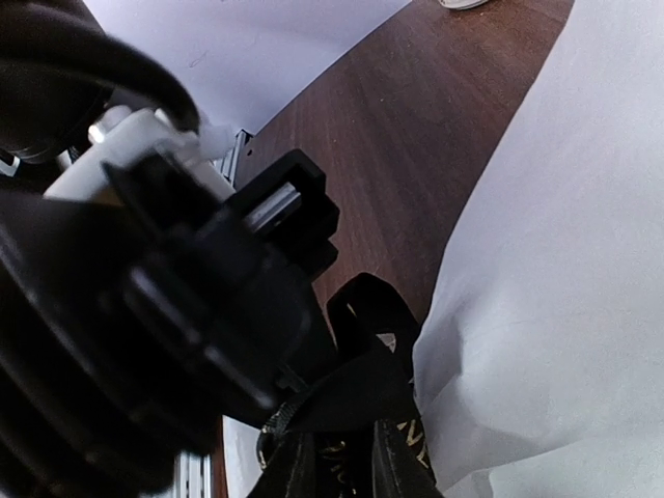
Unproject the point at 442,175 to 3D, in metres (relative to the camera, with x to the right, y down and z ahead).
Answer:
(0.068, -0.046, 0.217)

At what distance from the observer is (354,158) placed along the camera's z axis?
0.970ft

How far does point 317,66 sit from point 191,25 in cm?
20.8

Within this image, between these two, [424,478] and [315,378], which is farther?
[315,378]

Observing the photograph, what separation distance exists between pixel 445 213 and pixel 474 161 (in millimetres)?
39

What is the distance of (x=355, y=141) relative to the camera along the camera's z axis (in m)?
0.31

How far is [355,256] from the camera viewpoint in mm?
241

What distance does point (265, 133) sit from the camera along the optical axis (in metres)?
0.48

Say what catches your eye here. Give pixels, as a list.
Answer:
- paper [560, 270]

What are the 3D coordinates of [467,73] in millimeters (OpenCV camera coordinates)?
(103, -138, 243)

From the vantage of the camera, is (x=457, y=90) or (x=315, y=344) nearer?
(x=315, y=344)

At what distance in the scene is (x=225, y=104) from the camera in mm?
530

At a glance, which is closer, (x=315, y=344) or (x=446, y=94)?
(x=315, y=344)

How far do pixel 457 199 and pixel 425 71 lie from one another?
152 millimetres

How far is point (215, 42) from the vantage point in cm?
44.8

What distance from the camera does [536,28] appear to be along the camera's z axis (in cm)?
20.8

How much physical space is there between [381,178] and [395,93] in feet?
0.32

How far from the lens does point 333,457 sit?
0.09 metres
